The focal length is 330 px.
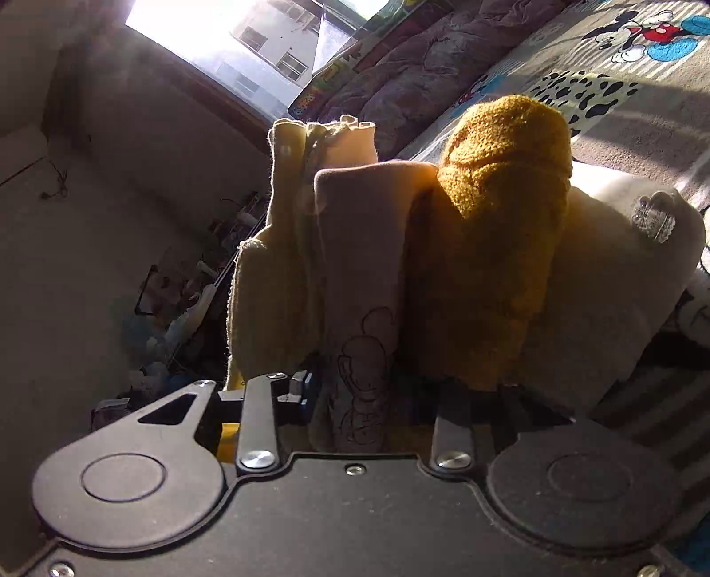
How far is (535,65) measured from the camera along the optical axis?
55.8 centimetres

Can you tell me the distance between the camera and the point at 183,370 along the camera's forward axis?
1022mm

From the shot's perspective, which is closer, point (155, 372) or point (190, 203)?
point (155, 372)

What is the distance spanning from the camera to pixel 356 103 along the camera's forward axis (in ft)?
3.75

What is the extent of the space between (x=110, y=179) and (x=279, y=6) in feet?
4.72

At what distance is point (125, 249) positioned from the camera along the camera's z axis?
146.1 centimetres

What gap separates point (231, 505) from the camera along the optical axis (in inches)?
1.90

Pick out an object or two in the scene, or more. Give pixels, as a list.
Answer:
- mustard knit (501, 221)

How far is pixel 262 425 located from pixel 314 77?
149.9cm

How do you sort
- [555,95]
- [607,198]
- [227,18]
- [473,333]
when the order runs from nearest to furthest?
1. [473,333]
2. [607,198]
3. [555,95]
4. [227,18]

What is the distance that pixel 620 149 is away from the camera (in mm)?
244

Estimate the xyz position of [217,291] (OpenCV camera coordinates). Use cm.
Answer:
(-47.7, 2.0, 105.9)

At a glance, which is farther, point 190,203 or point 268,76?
point 190,203

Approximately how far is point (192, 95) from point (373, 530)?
1.84 m

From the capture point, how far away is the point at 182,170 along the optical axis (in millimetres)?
1593

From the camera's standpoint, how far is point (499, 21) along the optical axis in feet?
2.51

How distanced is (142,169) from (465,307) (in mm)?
2115

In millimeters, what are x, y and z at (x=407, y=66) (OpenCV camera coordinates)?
(189, -821, 1035)
